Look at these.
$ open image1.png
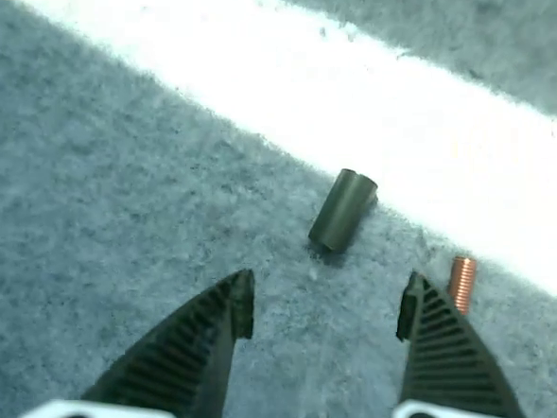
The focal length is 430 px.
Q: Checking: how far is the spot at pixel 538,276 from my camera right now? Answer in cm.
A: 18.0 cm
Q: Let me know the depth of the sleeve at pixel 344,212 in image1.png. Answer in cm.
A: 17.7 cm
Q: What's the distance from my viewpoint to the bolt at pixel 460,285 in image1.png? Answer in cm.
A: 17.7 cm
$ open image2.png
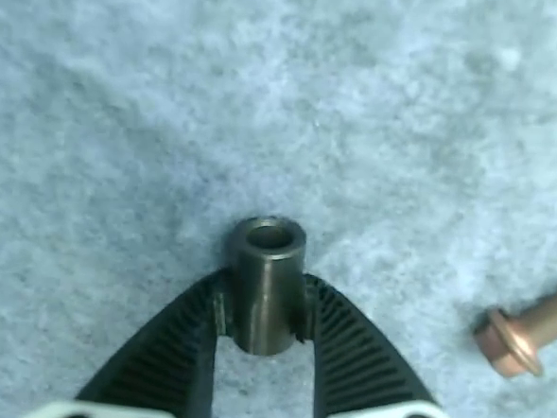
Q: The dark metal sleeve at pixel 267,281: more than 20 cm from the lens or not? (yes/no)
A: no
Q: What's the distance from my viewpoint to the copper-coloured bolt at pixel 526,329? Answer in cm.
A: 10.9 cm
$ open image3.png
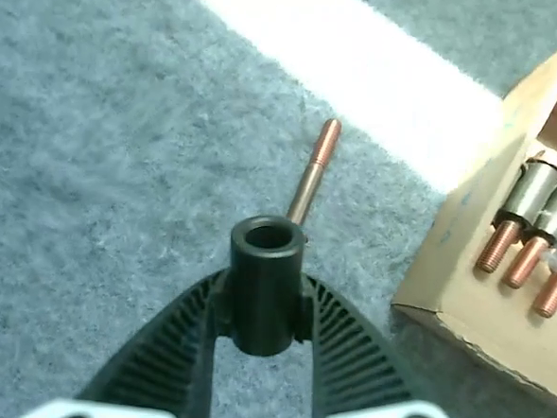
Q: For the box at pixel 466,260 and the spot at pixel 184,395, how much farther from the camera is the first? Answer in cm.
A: 9.3 cm
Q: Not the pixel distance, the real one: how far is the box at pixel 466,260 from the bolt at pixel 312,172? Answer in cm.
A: 8.5 cm
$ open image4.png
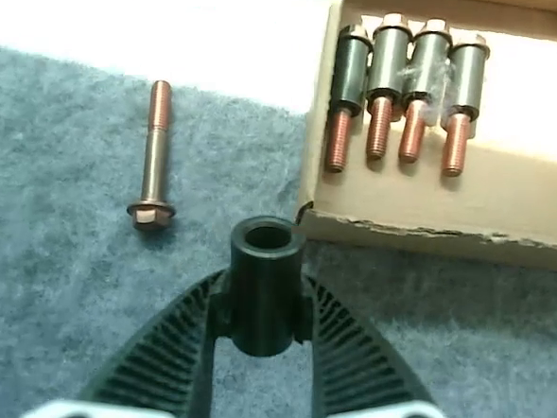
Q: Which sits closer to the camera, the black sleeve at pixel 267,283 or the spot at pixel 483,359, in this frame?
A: the black sleeve at pixel 267,283
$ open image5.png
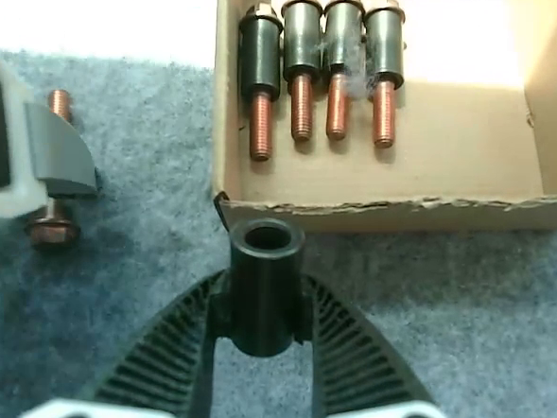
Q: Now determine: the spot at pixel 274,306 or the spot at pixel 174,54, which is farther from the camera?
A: the spot at pixel 174,54
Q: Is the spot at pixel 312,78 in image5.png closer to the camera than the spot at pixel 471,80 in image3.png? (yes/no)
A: yes
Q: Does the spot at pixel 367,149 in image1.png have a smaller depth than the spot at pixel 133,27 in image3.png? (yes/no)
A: yes
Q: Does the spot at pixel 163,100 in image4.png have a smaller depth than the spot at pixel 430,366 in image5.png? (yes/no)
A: no
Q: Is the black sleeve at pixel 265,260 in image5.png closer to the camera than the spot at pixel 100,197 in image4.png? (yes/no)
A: yes
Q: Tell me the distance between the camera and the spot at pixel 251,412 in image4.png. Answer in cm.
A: 17.5 cm
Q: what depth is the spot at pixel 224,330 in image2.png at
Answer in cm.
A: 11.3 cm
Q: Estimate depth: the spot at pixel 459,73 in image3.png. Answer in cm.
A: 24.7 cm
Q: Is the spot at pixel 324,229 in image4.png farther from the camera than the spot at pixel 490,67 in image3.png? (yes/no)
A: no
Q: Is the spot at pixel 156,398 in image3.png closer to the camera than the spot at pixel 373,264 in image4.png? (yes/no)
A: yes
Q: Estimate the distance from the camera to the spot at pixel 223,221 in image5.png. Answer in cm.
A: 16.5 cm
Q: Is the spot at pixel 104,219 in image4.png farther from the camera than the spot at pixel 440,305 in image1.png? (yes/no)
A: yes
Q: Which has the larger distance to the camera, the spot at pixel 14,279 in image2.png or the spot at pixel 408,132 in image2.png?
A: the spot at pixel 14,279 in image2.png
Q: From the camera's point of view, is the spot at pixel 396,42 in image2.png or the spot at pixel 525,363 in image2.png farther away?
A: the spot at pixel 525,363 in image2.png
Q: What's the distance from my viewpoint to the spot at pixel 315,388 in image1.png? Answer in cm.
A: 18.9 cm
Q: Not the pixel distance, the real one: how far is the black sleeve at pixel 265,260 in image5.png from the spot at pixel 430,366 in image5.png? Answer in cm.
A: 10.7 cm
